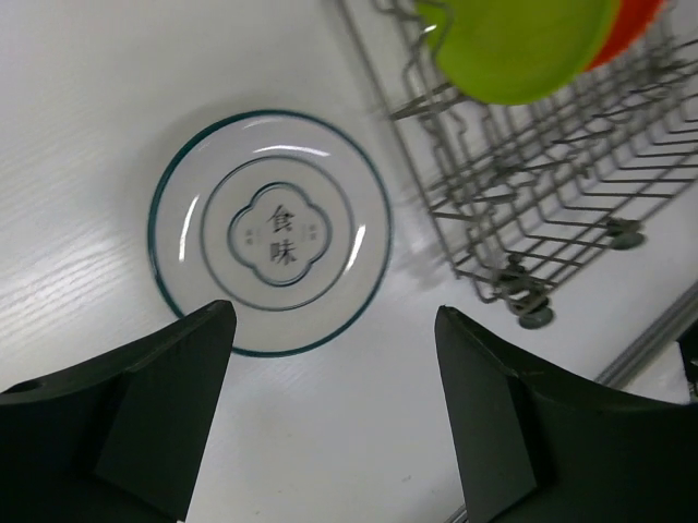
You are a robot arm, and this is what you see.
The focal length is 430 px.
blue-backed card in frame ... No.
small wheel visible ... Yes.
